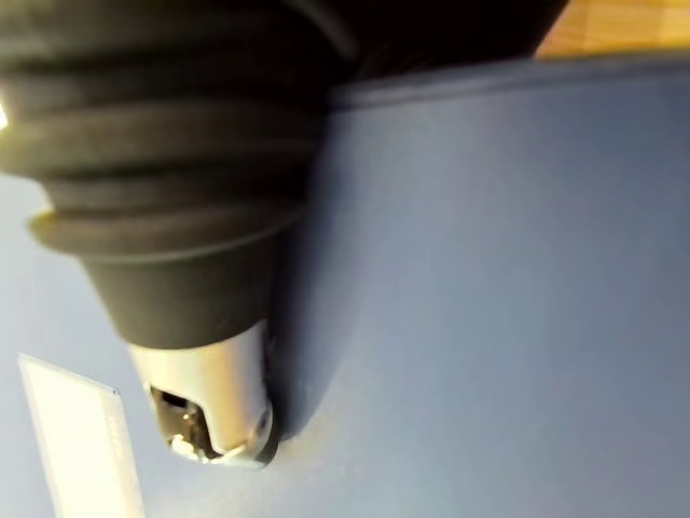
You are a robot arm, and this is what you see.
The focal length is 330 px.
Looking through the camera, the point at (319, 364) is about 82 millimeters away.
The z-distance from the camera to the point at (431, 331) is 70 millimeters.
The point at (285, 154) lies at roughly 62 millimeters from the camera.
From the point at (134, 222) to the point at (395, 123) it is 52 millimeters.
The point at (556, 352) and the point at (319, 364) are 52 millimeters apart.
Measured from the camera, the point at (72, 40) is 46 millimeters away.
